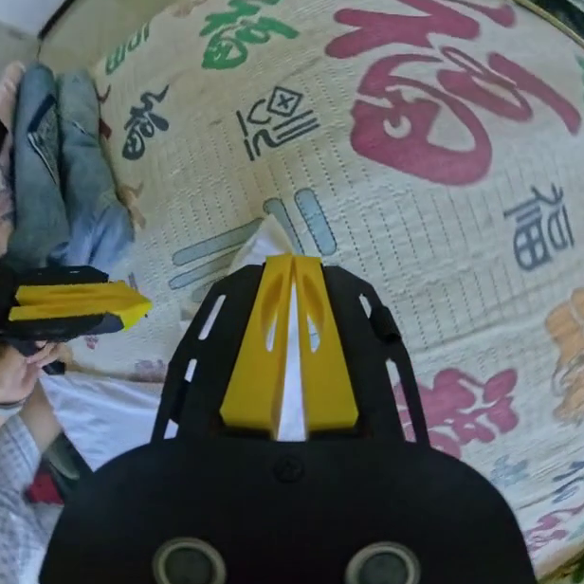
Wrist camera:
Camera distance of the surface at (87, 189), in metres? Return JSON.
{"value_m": 0.280}
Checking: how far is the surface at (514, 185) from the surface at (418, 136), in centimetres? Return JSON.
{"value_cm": 11.1}
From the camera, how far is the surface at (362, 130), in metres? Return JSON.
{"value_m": 0.225}
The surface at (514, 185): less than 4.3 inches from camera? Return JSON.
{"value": false}
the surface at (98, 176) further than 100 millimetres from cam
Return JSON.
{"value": true}
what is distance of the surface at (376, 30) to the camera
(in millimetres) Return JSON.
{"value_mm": 195}
